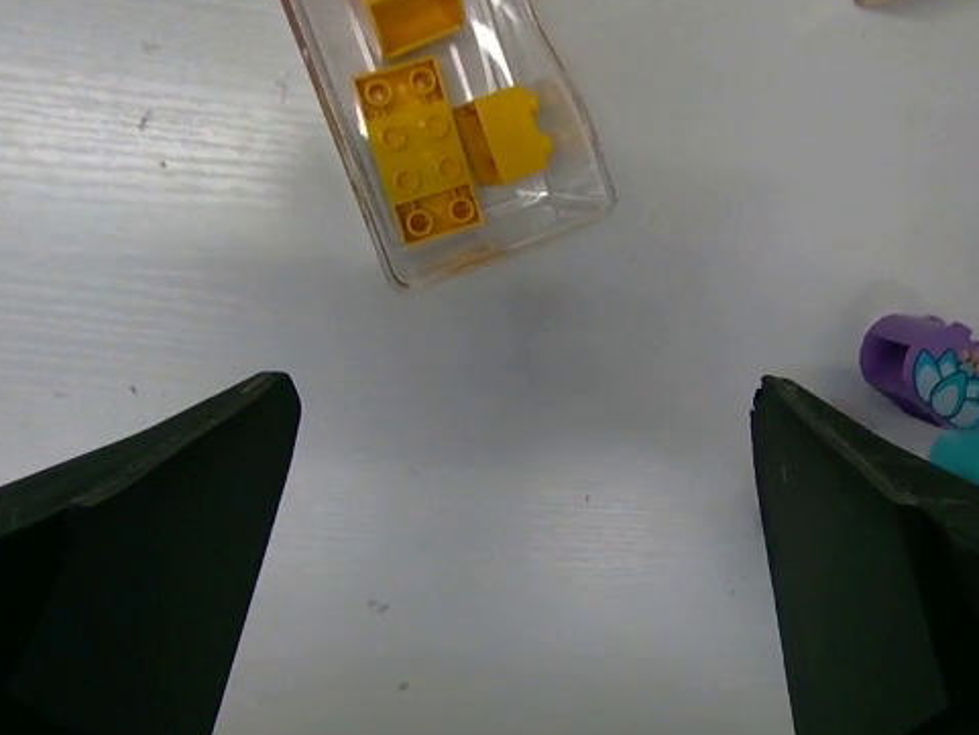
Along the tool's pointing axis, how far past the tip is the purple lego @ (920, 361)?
12.2 cm
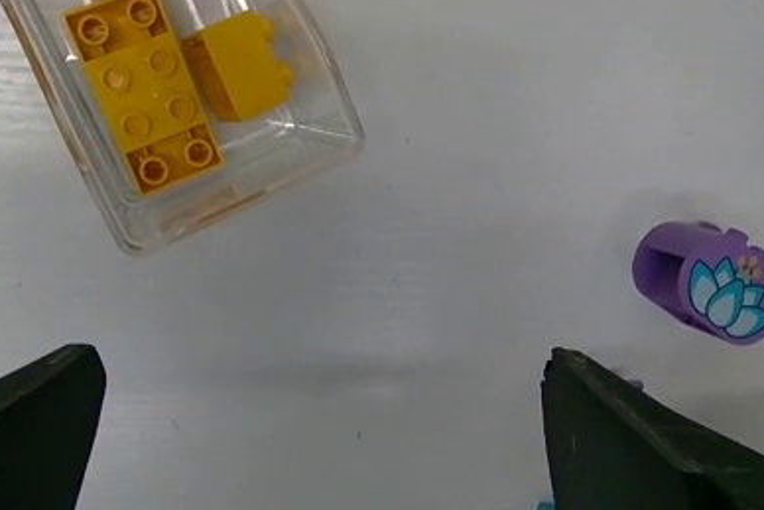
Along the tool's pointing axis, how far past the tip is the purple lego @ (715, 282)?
12.7 cm
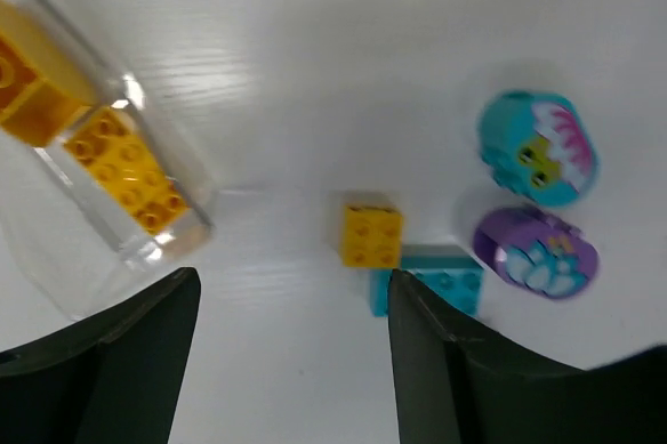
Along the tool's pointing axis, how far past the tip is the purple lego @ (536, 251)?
6.4 cm
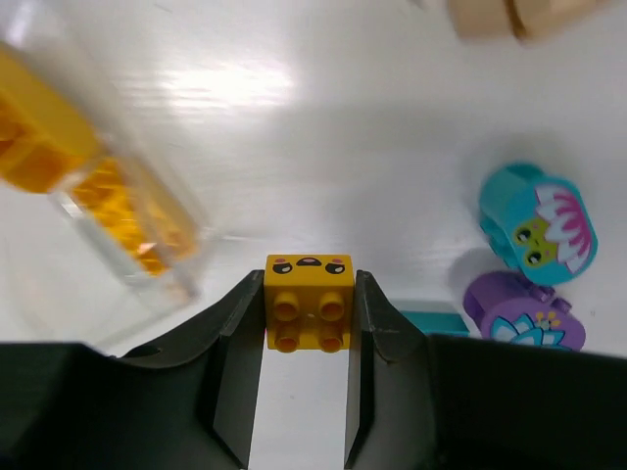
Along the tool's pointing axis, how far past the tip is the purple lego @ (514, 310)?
2.2 cm
